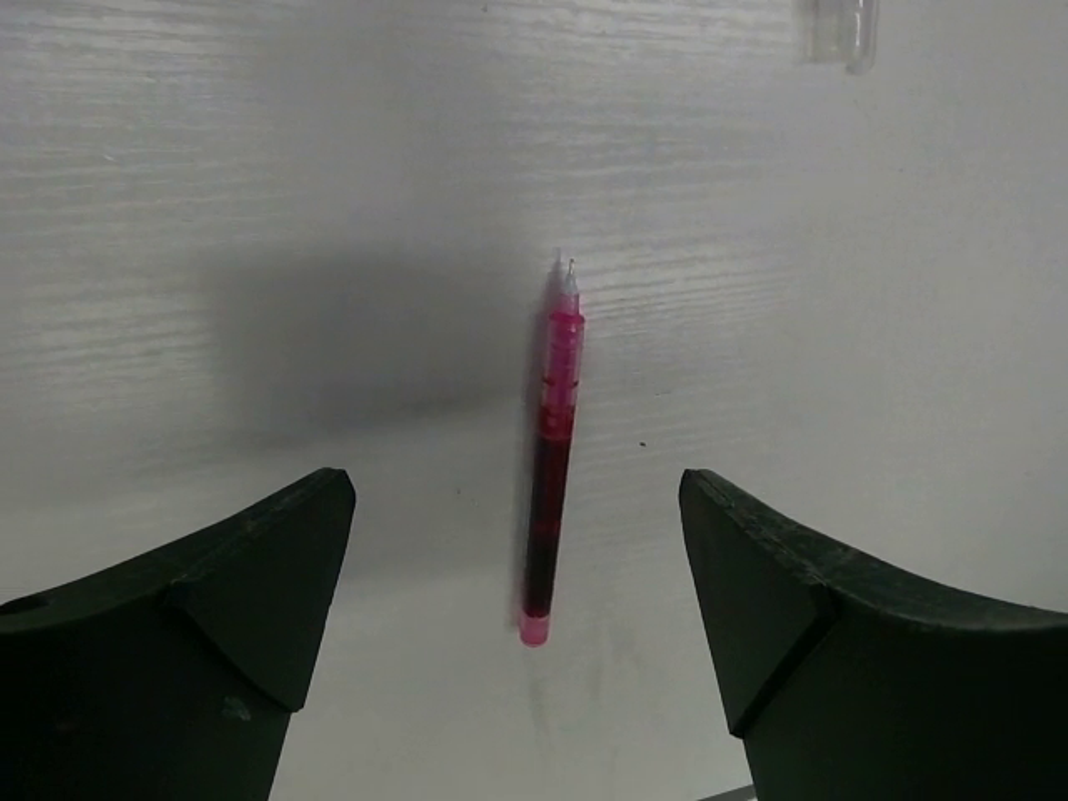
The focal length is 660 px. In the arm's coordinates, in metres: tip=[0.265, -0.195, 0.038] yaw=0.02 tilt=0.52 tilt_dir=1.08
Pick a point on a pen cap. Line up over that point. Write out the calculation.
Pen cap: at (836, 29)
Spot straight below the gripper: (488, 427)
Gap right in the picture ~ 0.085 m
Gap up in the picture ~ 0.094 m
Picture right, in the arm's axes = (cos(yaw), sin(yaw)) = (cos(0.02), sin(0.02)) = (1.000, 0.020)
Picture up, in the arm's axes = (-sin(yaw), cos(yaw)) = (-0.020, 1.000)
Move = gap right * picture right + gap up * picture up = 0.085 * (1.000, 0.020) + 0.094 * (-0.020, 1.000) = (0.083, 0.096) m
Goal = tip + move = (0.265, -0.195) + (0.083, 0.096) = (0.348, -0.099) m
Length of the move = sqrt(0.083**2 + 0.096**2) = 0.127 m
Lined up to begin with (within 0.02 m)? 0.127 >= 0.02, so no
